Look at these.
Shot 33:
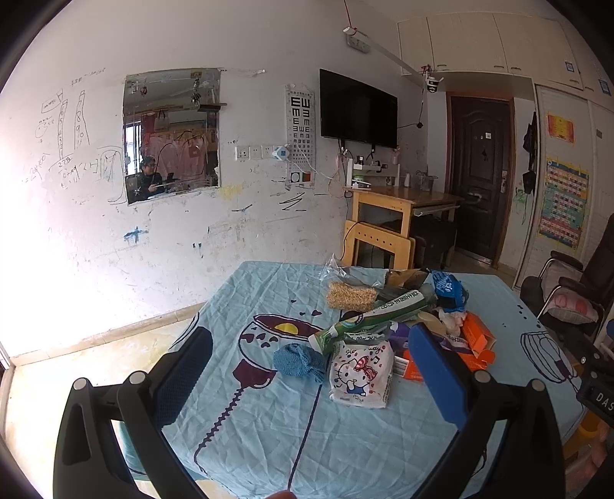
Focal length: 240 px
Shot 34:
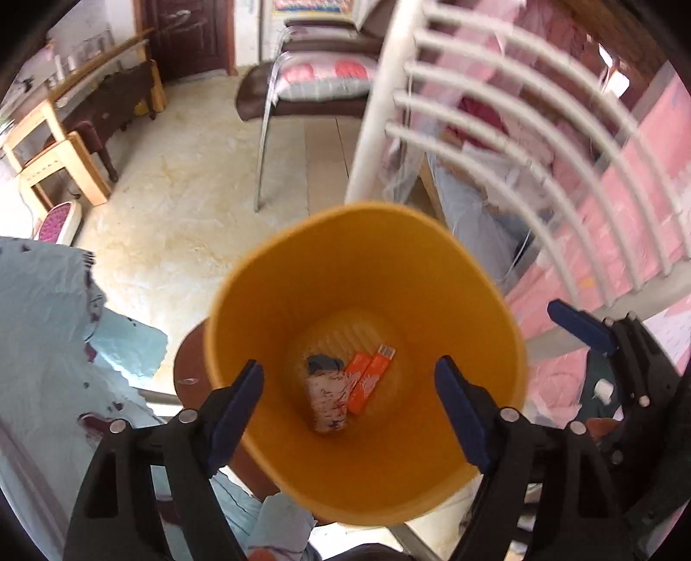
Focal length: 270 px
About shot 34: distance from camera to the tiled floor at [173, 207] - 0.926 metres
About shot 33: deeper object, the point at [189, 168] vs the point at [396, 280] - the point at [189, 168]
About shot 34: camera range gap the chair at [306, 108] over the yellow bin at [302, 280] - 0.392 metres
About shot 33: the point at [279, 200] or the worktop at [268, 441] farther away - the point at [279, 200]
